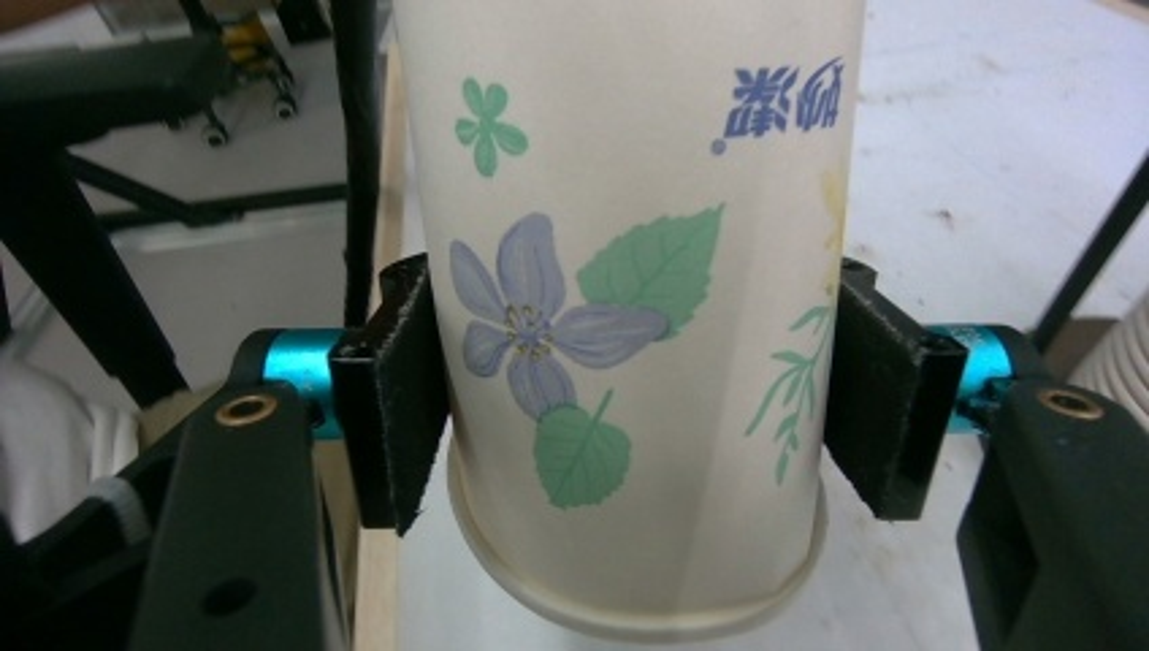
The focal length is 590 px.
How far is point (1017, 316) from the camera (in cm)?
23.4
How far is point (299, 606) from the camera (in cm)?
4.8
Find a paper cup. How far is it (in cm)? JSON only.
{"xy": [632, 126], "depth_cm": 6.4}
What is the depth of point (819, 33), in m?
0.064
